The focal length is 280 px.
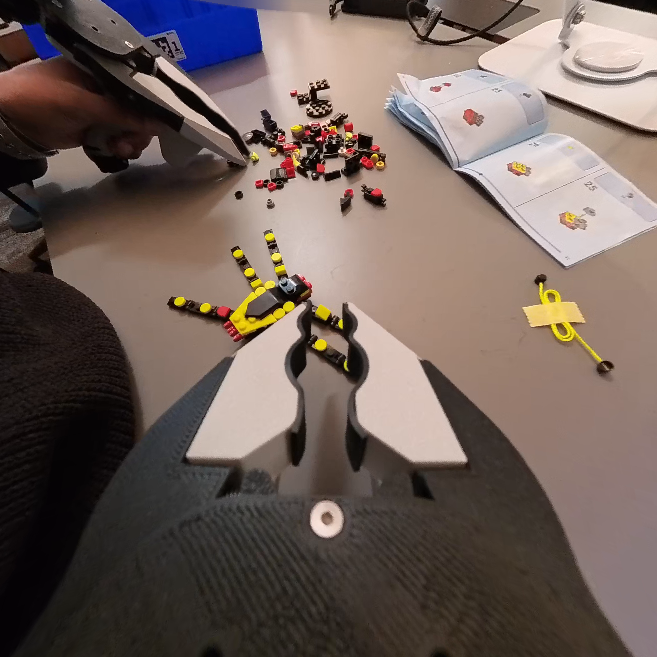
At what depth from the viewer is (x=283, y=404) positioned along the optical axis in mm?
77

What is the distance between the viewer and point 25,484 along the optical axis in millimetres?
124

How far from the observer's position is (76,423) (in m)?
0.150

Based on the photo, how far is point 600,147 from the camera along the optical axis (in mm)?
255

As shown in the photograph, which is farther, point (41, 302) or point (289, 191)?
point (289, 191)

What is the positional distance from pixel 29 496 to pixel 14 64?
31.32 inches

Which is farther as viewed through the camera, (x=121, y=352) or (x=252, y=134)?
(x=252, y=134)

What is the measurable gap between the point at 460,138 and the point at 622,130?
15.6 centimetres

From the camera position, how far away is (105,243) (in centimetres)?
26.0

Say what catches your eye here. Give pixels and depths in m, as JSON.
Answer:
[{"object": "blue bin", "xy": [213, 39], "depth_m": 0.388}, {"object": "black-and-yellow spider model", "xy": [270, 306], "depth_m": 0.184}, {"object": "open instruction booklet", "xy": [515, 149], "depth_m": 0.257}]

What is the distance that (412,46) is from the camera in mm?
381

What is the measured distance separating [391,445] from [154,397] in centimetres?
18.0

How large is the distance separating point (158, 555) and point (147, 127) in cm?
32.8

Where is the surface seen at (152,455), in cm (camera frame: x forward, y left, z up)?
(6.4, 4.1, -2.9)

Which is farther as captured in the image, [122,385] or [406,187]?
[406,187]

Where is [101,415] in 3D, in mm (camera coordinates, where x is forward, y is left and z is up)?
(162, 133, -51)

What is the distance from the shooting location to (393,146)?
0.285 m

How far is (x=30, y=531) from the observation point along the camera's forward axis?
0.128 m
